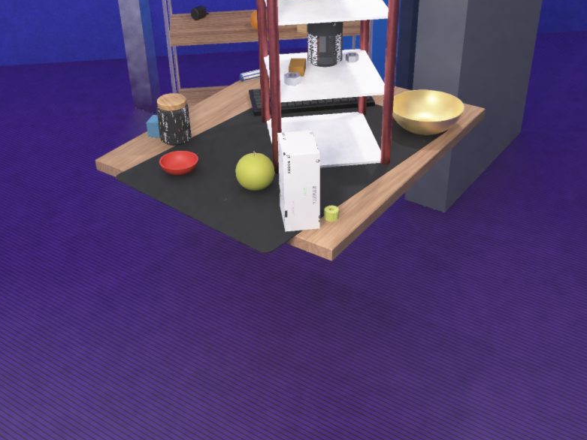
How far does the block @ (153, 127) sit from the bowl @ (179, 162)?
0.15 meters
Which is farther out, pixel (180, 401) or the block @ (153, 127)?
pixel (180, 401)
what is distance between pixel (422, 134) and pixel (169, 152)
0.57 meters
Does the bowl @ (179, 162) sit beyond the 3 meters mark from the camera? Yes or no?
no
